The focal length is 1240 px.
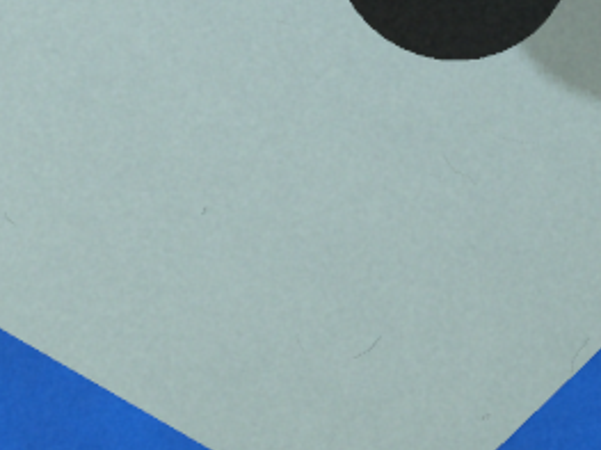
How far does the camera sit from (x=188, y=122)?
15.82 inches

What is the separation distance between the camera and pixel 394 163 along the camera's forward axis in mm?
398

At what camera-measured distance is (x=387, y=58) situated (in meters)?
0.380

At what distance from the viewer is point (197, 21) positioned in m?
0.384

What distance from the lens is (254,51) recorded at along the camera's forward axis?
15.18 inches

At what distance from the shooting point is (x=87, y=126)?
1.339 feet
